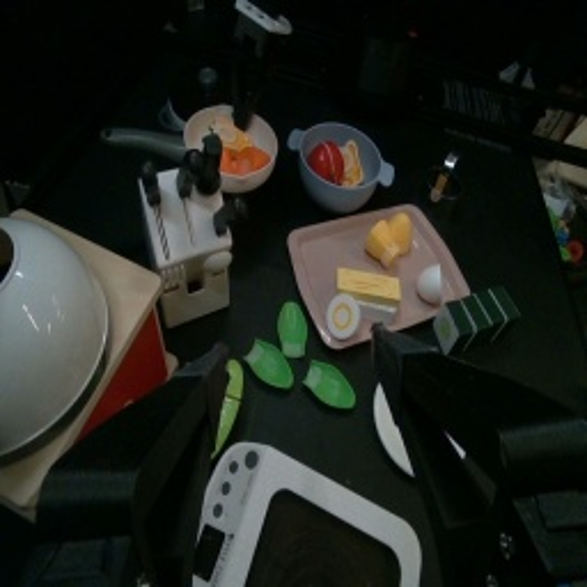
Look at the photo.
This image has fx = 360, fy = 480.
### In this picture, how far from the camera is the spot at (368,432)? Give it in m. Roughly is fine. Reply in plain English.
The spot at (368,432) sits about 0.37 metres away.

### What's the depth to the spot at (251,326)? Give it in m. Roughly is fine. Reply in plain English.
That's 0.42 metres.

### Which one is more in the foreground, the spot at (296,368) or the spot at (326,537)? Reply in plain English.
That's the spot at (326,537).

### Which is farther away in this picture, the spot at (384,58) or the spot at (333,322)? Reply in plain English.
The spot at (384,58), it's more distant.

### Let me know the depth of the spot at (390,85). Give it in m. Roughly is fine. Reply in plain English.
I'd say 0.69 metres.

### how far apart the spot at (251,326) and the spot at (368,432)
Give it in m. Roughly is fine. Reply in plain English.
0.16 metres or so.

